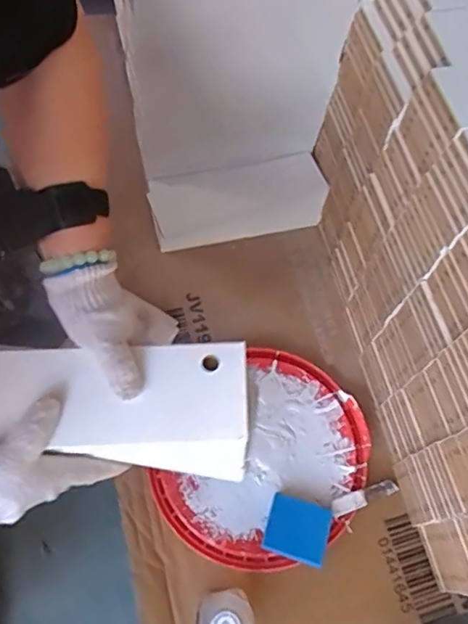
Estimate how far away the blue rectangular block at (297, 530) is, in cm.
71.9
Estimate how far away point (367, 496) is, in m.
0.76
